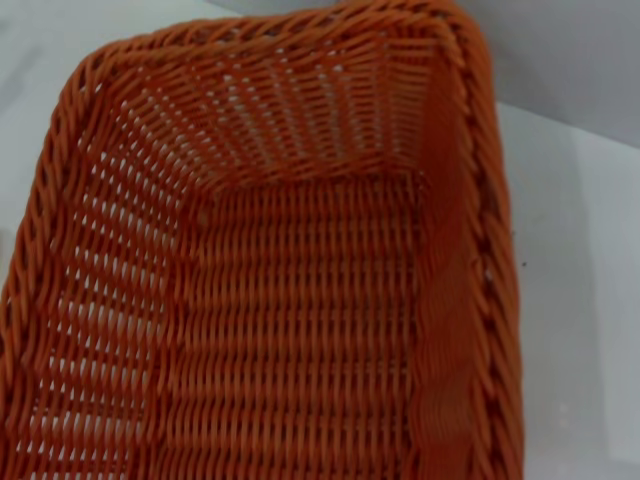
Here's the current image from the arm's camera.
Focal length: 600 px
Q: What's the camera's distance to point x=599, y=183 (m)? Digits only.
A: 0.277
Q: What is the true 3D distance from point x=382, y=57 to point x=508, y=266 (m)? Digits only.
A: 0.112
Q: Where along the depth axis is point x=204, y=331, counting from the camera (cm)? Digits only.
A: 31.4
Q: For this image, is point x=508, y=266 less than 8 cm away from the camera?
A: no
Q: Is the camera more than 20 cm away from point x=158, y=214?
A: yes
